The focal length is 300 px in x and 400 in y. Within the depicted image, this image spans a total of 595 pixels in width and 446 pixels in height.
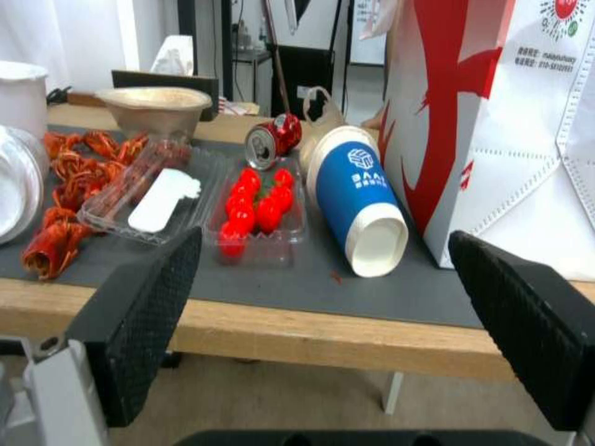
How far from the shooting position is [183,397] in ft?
3.405

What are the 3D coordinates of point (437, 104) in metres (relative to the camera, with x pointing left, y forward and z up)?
(-0.146, 0.311, 0.093)

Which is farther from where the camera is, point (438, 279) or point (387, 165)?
point (387, 165)

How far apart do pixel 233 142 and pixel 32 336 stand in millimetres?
434

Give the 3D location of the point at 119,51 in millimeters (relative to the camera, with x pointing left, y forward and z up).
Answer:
(442, 740, 323)

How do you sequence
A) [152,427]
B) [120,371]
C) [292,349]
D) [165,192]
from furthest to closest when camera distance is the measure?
[152,427], [165,192], [292,349], [120,371]

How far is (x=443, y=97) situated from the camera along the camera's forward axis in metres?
0.300

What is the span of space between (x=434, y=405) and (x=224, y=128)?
1044mm

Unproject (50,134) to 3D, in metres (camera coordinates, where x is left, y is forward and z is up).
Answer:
(0.390, 0.470, 0.106)

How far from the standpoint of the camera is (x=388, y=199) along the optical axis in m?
0.278

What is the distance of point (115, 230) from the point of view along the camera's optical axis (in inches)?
10.44

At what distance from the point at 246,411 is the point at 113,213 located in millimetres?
877

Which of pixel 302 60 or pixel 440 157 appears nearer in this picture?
pixel 440 157

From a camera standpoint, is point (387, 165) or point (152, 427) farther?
point (152, 427)

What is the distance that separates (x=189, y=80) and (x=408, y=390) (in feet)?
3.576

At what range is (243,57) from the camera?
1730 millimetres

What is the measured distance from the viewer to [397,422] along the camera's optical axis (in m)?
1.051

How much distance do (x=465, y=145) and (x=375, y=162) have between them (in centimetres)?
8.5

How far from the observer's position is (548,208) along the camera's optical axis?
288 millimetres

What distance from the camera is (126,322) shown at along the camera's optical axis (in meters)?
0.071

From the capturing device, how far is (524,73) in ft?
0.815

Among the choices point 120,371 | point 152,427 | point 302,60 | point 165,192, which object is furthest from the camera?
point 302,60

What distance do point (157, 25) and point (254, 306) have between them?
832mm
